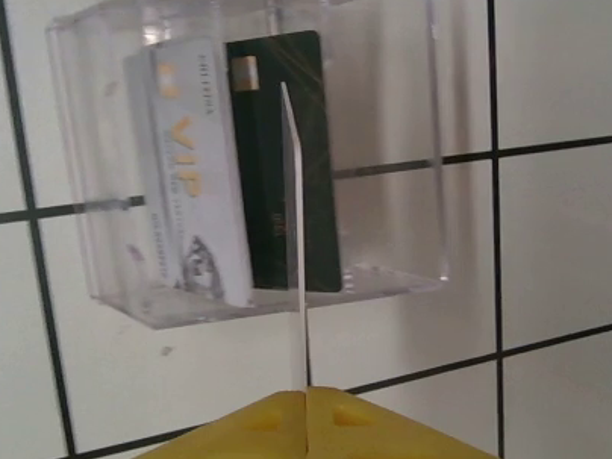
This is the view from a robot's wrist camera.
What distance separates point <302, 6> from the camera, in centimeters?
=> Approximately 22.9 centimeters.
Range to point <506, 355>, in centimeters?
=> Approximately 30.3 centimeters.
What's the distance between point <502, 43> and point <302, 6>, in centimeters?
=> Approximately 9.9 centimeters.
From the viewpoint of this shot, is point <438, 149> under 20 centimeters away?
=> No.
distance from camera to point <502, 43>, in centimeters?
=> Approximately 26.9 centimeters.
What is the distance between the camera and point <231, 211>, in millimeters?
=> Approximately 186 millimeters.
